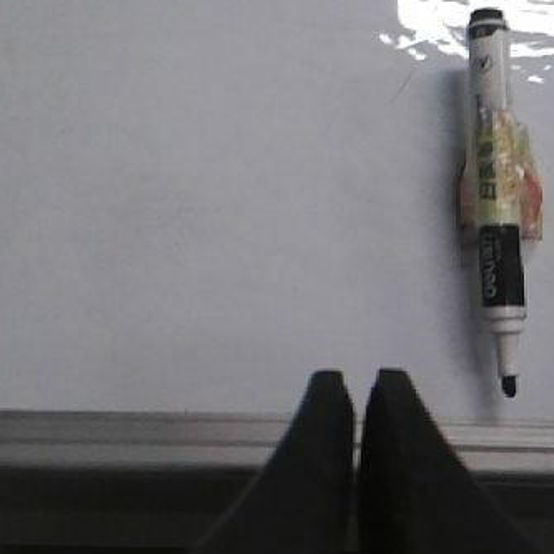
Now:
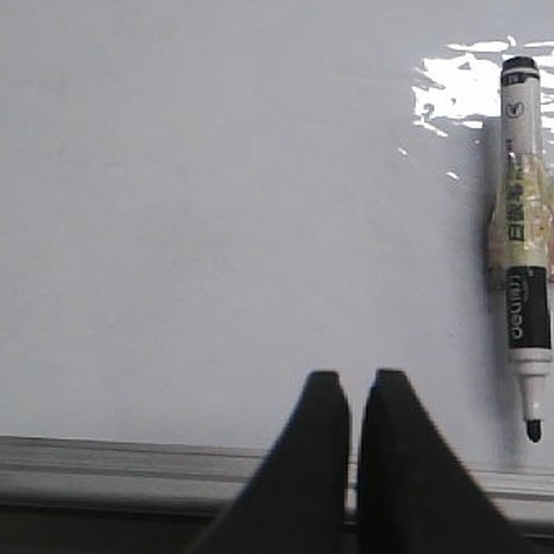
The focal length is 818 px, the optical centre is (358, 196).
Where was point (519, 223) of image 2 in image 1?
[491, 181]
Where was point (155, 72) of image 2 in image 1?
[112, 32]
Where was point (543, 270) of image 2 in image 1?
[515, 227]
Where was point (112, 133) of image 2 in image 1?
[70, 99]
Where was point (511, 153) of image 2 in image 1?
[481, 109]
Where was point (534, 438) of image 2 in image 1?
[510, 393]
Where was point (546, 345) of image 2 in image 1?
[520, 302]
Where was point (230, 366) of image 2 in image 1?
[203, 333]
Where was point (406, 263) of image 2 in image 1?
[378, 221]
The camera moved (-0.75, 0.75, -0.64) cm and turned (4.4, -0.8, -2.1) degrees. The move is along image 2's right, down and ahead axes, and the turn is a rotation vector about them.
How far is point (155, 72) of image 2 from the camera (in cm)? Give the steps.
In image 1: (112, 32)
Lens distortion: small
Without the rotation = (112, 32) rotated by (-4.4, 0.8, 2.1) degrees = (132, 88)
Disparity in x = 132 - 155 = -23 px
Pixels from centre = 132 - 358 = -226 px
Depth = (focal length * move right - pixels from centre * move ahead) / disparity = (818 * (-0.75) - (-226) * (-0.64)) / (-23) = (-613.5 - 144.64) / (-23) = -758.14 / (-23) = 33.0 cm
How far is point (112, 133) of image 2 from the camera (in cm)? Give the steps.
In image 1: (70, 99)
Lens distortion: small
Without the rotation = (70, 99) rotated by (-4.4, 0.8, 2.1) degrees = (87, 152)
Disparity in x = 87 - 112 = -25 px
Pixels from centre = 87 - 358 = -271 px
Depth = (focal length * move right - pixels from centre * move ahead) / disparity = (818 * (-0.75) - (-271) * (-0.64)) / (-25) = (-613.5 - 173.44) / (-25) = -786.94 / (-25) = 31.5 cm
